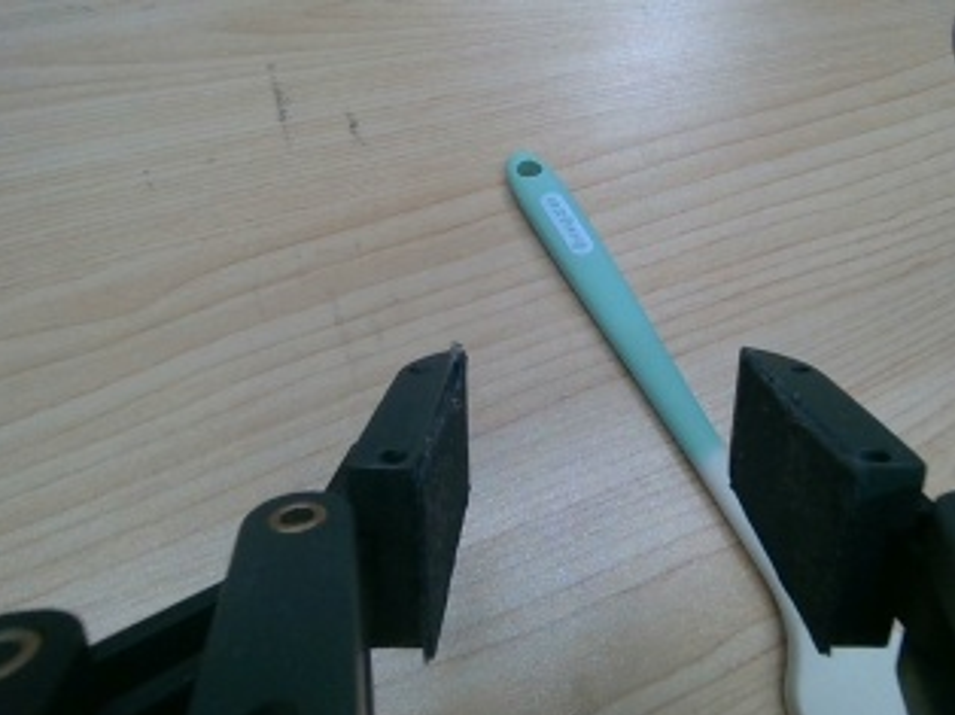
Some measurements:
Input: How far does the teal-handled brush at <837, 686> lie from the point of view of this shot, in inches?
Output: 5 inches
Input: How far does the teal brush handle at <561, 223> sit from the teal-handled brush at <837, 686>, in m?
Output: 0.13 metres
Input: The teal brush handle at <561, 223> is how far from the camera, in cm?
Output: 19 centimetres
